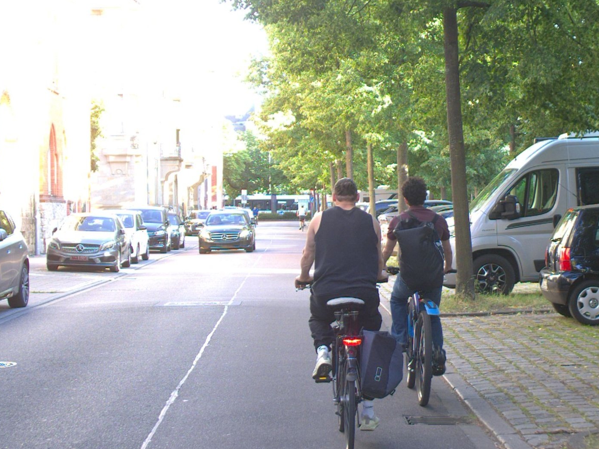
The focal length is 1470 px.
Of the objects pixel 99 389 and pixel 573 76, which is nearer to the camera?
pixel 99 389

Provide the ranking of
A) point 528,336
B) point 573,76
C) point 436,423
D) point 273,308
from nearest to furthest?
point 436,423 < point 528,336 < point 573,76 < point 273,308

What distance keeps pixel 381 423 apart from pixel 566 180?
15.3 metres

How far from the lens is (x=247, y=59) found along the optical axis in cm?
5701

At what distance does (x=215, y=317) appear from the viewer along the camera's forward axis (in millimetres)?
19928

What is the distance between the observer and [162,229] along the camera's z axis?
5122 cm

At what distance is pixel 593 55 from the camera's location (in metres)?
19.5

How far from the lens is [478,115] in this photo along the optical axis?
21528 mm

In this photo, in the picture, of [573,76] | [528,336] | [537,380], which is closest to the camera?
[537,380]

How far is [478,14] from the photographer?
21.5 metres

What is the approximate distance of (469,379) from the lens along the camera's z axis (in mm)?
13157

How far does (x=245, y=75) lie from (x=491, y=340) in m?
43.7

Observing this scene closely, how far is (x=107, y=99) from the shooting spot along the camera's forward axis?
6556cm

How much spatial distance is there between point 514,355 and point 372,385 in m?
6.37

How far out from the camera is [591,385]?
1221 centimetres

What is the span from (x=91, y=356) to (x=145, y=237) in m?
26.4

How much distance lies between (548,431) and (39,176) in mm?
36764

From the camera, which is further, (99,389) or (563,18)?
(563,18)

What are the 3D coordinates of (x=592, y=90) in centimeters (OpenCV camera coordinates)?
(393, -179, 1961)

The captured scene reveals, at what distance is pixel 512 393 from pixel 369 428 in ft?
9.16

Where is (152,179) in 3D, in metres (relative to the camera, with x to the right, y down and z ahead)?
(-7.76, -2.39, 78.08)

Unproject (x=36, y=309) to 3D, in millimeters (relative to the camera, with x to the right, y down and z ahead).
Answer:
(-3995, 1287, 22457)

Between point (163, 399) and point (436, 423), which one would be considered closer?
point (436, 423)
